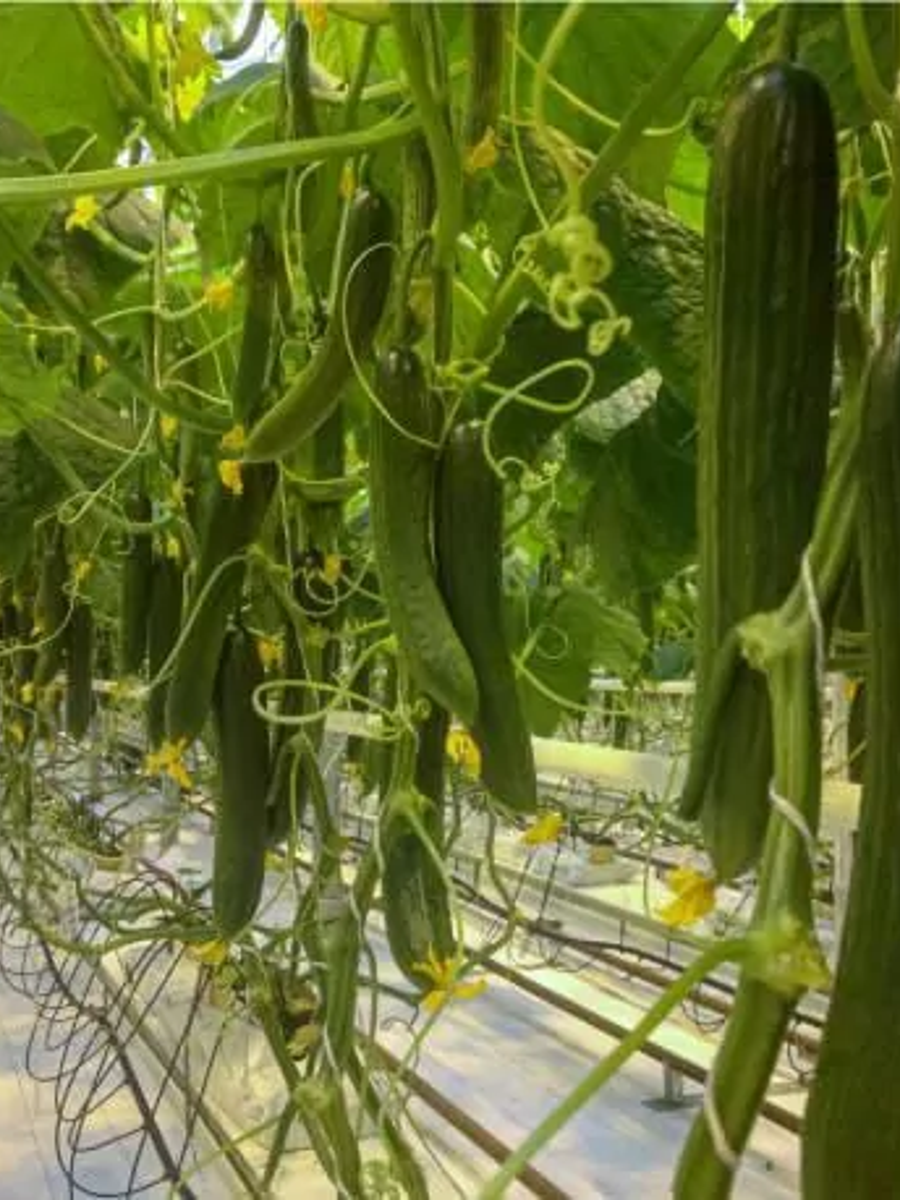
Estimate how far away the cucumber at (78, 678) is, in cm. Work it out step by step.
Endpoints: (80, 602), (80, 737)
Physical size ≈ 17.1 cm
Apparent size = 737 - 602 = 135 px
Focal length ≈ 1530 px
Depth = focal length * physical size / apparent size = 1530 * 17.1 / 135 = 193.8 cm
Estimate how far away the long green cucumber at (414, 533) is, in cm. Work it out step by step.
Endpoints: (390, 349), (445, 709)
Physical size ≈ 17.1 cm
Apparent size = sqrt((445 - 390)^2 + (709 - 349)^2) = 364 px
Depth = focal length * physical size / apparent size = 1530 * 17.1 / 364 = 71.9 cm
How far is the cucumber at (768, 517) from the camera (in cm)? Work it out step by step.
Endpoints: (778, 61), (743, 871)
Physical size ≈ 23.7 cm
Apparent size = sqrt((778 - 743)^2 + (871 - 61)^2) = 811 px
Depth = focal length * physical size / apparent size = 1530 * 23.7 / 811 = 44.7 cm
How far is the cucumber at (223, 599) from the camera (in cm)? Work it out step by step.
Endpoints: (252, 464), (170, 740)
Physical size ≈ 19.4 cm
Apparent size = sqrt((252 - 170)^2 + (740 - 464)^2) = 288 px
Depth = focal length * physical size / apparent size = 1530 * 19.4 / 288 = 103.1 cm
